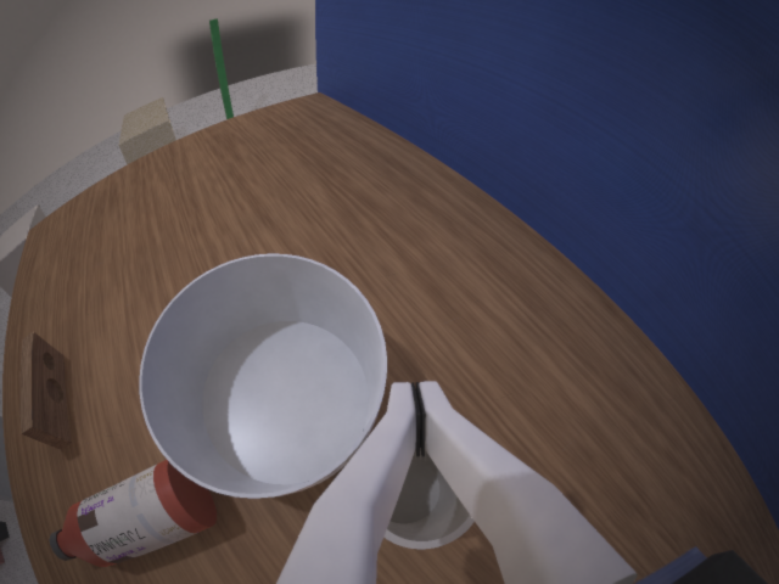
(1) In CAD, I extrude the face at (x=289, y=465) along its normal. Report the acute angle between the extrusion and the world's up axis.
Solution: 0°
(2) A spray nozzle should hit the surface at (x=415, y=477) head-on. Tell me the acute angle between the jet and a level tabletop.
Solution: 90°
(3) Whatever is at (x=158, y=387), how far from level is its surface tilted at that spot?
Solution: 87°
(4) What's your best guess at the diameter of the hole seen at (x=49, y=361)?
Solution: 0.023m
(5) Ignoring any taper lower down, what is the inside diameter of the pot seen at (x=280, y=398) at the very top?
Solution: 0.172m
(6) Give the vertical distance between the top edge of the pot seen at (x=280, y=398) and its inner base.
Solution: 0.086m
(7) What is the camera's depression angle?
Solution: 54°
